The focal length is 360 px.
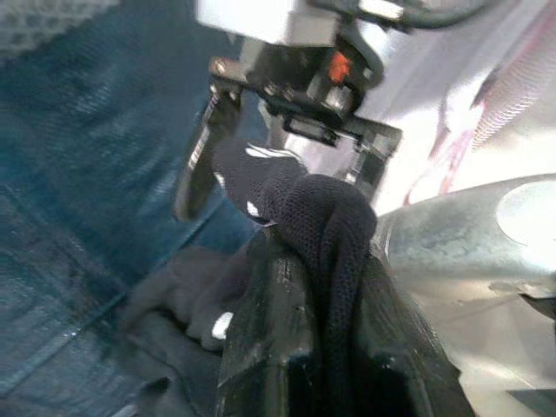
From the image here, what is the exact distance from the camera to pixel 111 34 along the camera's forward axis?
196mm

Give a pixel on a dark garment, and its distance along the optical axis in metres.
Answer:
[326,226], 0.072 metres

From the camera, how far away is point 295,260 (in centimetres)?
7.1

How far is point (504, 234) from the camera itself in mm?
261

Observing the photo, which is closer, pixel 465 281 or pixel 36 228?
pixel 36 228

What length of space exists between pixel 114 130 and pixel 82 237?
3.13 inches

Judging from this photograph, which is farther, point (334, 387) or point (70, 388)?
point (70, 388)

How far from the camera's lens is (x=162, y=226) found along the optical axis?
1.019ft

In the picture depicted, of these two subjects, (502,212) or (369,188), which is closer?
(369,188)

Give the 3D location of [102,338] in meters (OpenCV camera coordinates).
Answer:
(-0.157, 0.115, 0.308)

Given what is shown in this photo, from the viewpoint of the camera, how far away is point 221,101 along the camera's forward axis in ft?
0.564

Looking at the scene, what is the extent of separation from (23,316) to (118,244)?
0.076 meters

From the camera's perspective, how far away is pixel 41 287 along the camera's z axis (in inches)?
9.46

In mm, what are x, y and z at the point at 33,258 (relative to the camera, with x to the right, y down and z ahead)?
(-160, 33, 226)

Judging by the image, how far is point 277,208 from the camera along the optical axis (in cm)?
8.2

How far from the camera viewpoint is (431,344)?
0.199 feet

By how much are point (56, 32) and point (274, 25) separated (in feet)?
0.426
